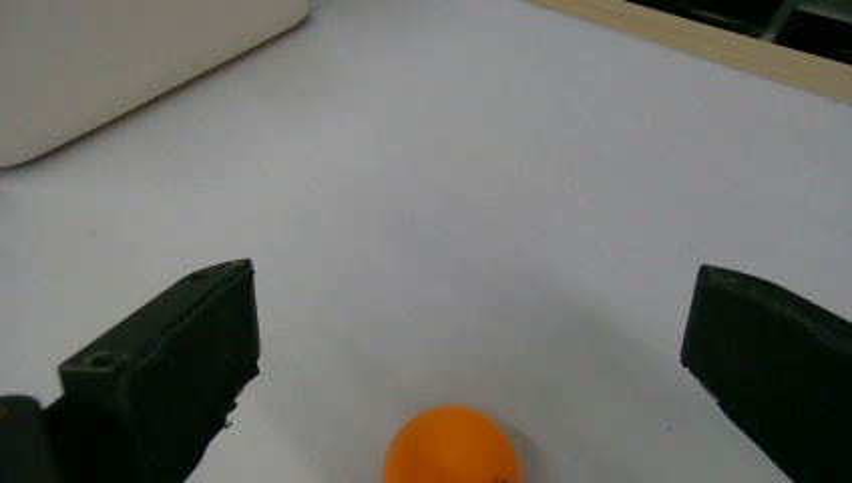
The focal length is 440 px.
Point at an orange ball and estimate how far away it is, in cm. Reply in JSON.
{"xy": [451, 447], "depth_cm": 11.6}
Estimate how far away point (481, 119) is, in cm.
24.7
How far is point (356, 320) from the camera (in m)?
0.177
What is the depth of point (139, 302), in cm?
18.6
